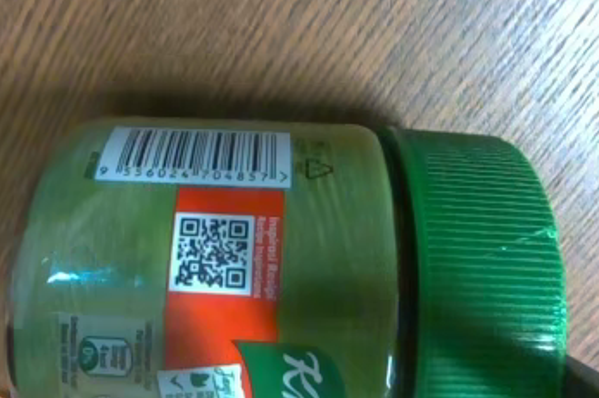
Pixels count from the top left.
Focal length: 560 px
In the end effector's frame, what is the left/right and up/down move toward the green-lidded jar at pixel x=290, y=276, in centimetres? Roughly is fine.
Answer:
right: 1 cm and up: 2 cm
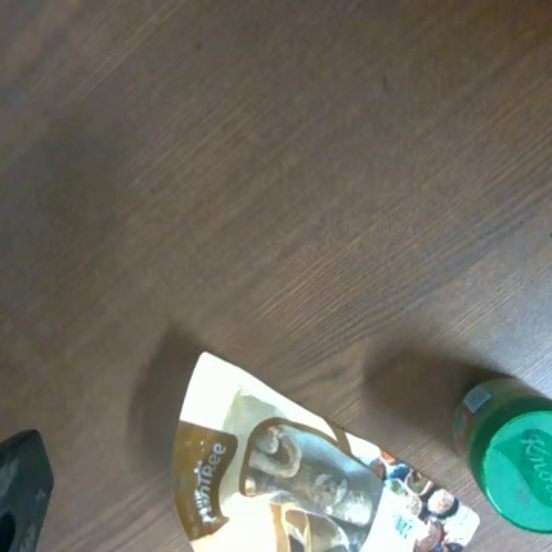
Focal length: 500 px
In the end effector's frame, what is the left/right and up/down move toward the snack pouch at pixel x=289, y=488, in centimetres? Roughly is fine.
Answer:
left: 2 cm and down: 18 cm
